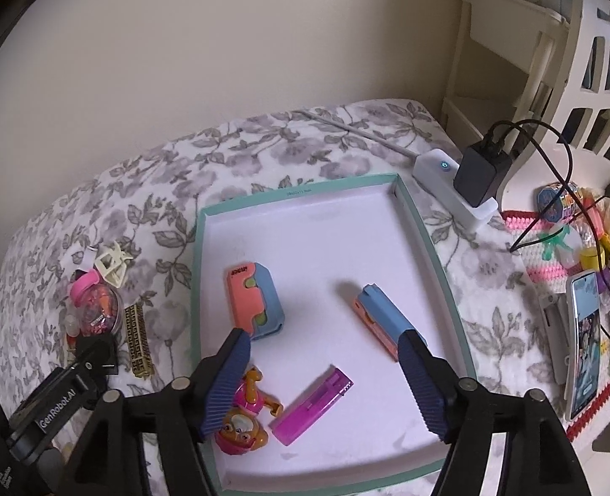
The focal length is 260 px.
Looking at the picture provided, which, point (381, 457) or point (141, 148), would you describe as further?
point (141, 148)

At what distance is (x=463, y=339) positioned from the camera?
17.5 centimetres

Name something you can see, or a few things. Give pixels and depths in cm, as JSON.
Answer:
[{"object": "tray", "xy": [423, 237], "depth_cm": 23.4}, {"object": "purple bar", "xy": [313, 404], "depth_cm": 17.8}]

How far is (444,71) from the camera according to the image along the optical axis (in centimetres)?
37.4

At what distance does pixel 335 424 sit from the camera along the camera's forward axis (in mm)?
175

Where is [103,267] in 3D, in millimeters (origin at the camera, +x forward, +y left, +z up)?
(254, 257, -20)

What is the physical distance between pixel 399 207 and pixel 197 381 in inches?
10.47

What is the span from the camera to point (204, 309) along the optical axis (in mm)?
235

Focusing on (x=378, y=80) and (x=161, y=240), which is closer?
(x=161, y=240)

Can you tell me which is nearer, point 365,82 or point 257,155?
point 257,155

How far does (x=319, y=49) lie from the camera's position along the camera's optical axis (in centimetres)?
34.5

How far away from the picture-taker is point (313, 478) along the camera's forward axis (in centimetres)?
15.1

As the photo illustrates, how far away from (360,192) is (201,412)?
26.9cm

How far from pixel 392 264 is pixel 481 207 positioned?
126 mm

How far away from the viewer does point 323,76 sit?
1.268 feet

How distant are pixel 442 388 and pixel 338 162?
1.008 ft

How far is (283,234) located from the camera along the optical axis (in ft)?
0.901

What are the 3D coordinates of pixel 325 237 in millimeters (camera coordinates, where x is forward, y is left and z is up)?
(268, -21, 11)
